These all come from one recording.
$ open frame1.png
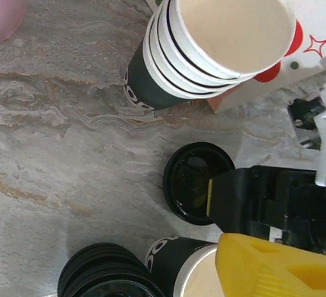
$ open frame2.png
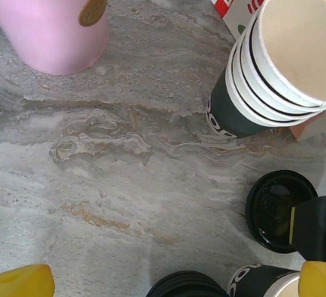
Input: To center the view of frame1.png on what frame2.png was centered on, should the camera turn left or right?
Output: Left.
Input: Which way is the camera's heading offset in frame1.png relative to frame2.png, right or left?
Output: Right.
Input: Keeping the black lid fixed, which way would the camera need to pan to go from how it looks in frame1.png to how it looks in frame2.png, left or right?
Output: Left.
